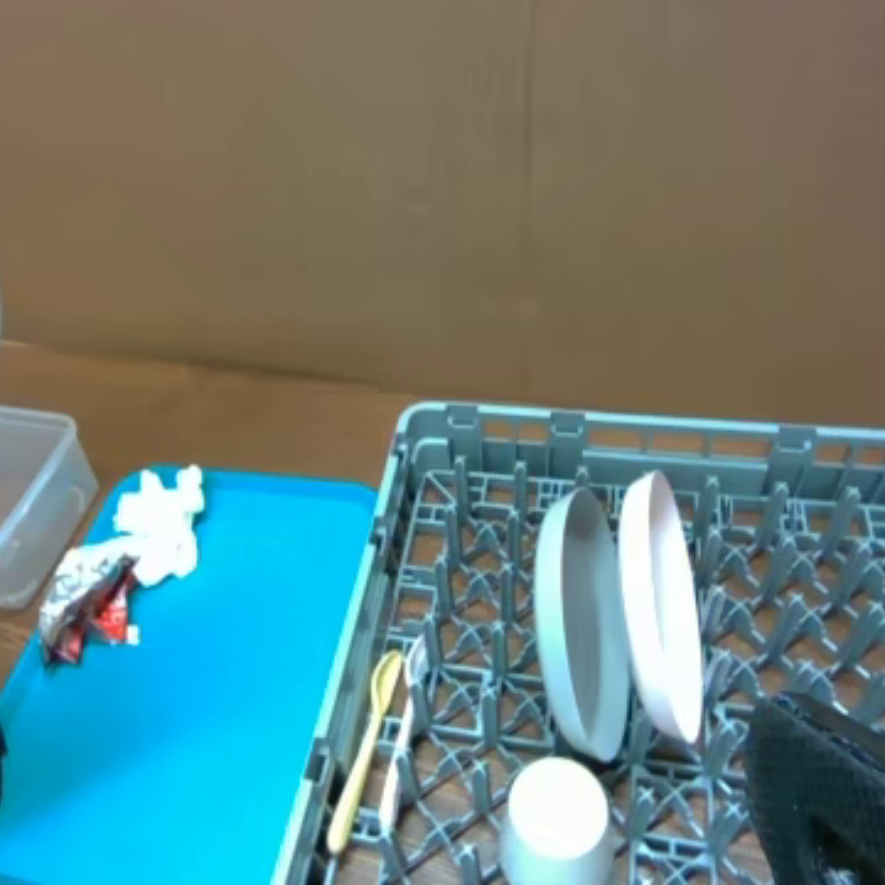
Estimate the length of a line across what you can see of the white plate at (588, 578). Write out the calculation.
Actual size ≈ 16.7 cm
Opposite edges: (566, 498), (593, 755)
Size in the image = √((593 − 566)² + (755 − 498)²) = 258 px
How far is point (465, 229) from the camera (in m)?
0.734
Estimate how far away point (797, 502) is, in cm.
70.1
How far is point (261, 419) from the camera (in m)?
0.910
